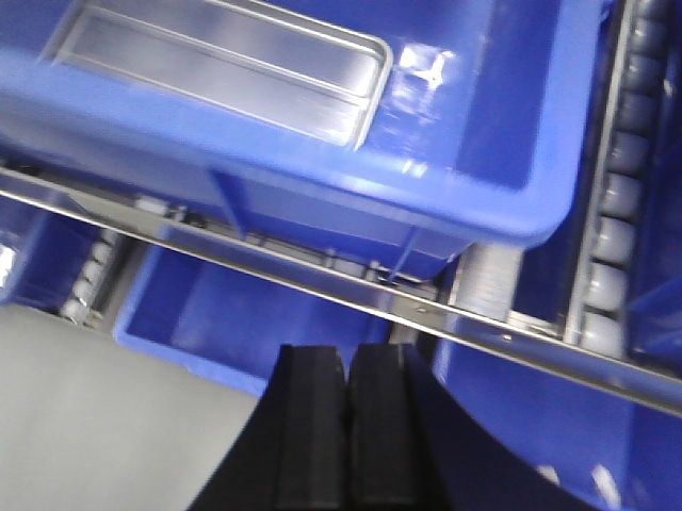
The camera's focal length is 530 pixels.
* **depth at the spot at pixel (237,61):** 39 centimeters.
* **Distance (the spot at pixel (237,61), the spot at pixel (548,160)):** 26 centimeters.
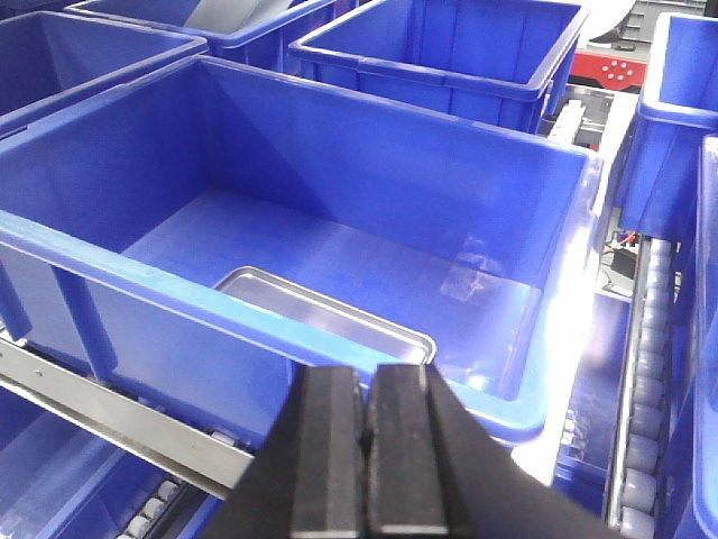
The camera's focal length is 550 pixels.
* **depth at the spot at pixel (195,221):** 67 centimeters.
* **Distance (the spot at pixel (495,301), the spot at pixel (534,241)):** 7 centimeters.
